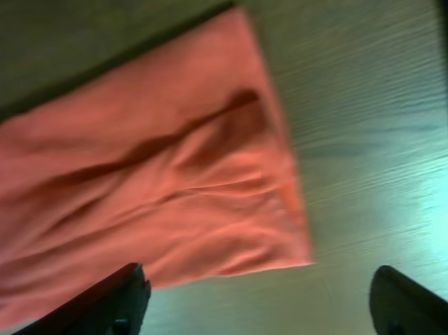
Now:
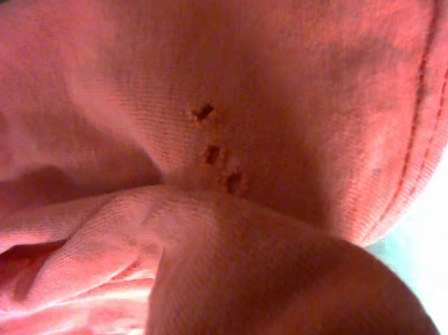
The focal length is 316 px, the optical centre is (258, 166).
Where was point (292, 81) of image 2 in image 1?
[331, 82]
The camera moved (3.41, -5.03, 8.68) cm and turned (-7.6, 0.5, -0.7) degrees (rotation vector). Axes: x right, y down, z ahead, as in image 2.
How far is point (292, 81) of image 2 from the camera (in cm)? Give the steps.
Match in image 1: (331, 82)
Lens distortion: small
Without the rotation = (331, 82) rotated by (7.6, -0.5, 0.7) degrees = (333, 36)
Parallax in y = 36 - 81 = -45 px
Pixels from centre = 36 - 166 = -130 px
Depth = (focal length * move down - pixels from centre * move ahead) / parallax = (316 * (-5.03) - (-130) * 8.68) / (-45) = (-1589.48 - (-1128.4)) / (-45) = -461.08 / (-45) = 10.2 cm
